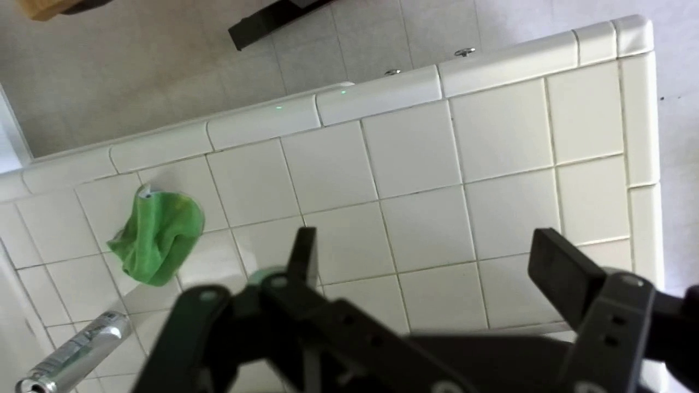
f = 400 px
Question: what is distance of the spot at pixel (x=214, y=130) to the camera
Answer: I'd estimate 21.5 inches.

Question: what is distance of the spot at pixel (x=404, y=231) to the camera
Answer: I'd estimate 21.7 inches.

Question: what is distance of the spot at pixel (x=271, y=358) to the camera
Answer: I'd estimate 4.6 inches.

